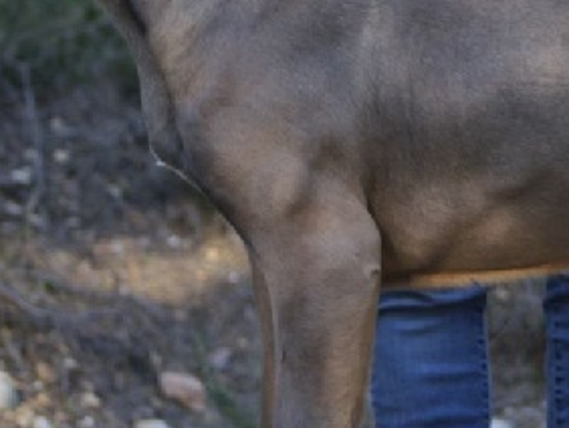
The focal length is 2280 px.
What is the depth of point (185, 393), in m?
6.924
